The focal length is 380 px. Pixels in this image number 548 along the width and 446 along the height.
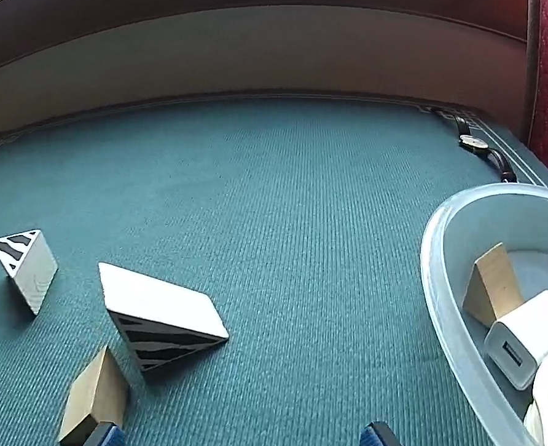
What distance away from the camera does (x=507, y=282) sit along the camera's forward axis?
0.162 meters

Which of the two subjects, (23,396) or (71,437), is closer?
(71,437)

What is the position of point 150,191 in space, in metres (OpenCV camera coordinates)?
(-0.092, -0.027, 0.278)

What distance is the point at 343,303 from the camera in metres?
0.177

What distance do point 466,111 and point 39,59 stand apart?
0.608 m

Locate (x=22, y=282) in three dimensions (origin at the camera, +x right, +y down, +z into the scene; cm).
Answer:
(-13.1, 2.3, 16.6)

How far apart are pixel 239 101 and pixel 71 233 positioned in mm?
286

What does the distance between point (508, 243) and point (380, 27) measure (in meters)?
0.355

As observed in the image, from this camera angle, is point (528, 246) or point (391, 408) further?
point (528, 246)

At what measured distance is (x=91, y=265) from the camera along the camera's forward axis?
0.683ft

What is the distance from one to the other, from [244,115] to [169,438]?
1.155 ft

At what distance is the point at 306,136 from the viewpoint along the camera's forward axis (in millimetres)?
354

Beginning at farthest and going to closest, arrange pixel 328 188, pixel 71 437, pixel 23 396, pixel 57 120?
1. pixel 57 120
2. pixel 328 188
3. pixel 23 396
4. pixel 71 437

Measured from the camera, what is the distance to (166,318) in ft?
0.459

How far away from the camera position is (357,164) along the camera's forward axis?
303 mm

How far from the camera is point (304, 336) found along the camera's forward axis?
0.161 meters

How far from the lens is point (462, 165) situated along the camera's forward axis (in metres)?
0.313

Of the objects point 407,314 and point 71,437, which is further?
point 407,314

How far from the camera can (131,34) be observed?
455 millimetres

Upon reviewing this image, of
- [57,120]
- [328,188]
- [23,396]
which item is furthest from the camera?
[57,120]

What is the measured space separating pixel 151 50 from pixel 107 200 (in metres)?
0.302

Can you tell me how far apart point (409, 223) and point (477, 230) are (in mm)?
47

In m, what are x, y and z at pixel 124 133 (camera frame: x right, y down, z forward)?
(-0.163, -0.109, 0.399)
